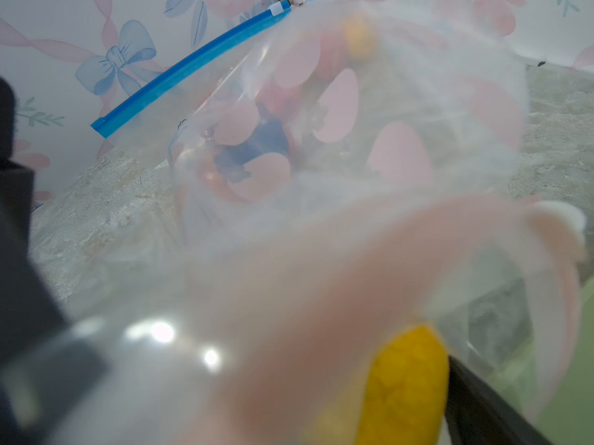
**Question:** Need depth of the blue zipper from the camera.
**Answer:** 28.5 cm

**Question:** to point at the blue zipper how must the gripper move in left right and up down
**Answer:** 7.6 cm left and 12.8 cm up

